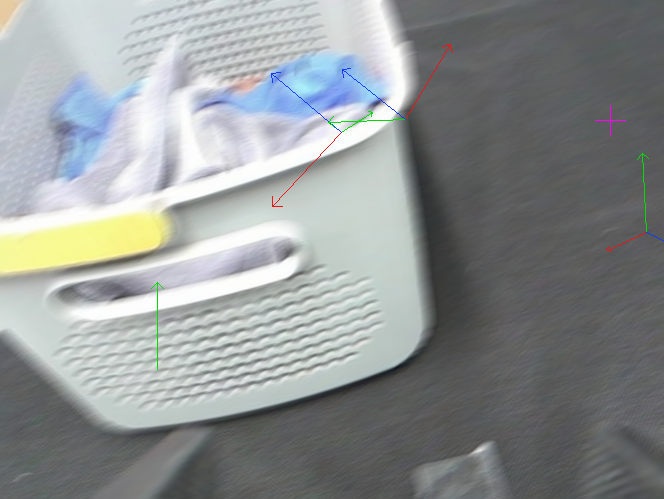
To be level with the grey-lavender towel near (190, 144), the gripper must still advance 325 millimeters.
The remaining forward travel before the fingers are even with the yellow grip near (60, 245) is 177 millimeters.
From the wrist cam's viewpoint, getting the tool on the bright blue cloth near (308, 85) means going up.
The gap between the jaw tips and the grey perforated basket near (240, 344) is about 267 millimeters.
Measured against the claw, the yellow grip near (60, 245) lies left.
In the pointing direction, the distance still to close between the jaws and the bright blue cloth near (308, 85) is 431 millimeters.
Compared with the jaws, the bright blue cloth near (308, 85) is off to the left.
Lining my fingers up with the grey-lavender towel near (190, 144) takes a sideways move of 124 millimeters left.
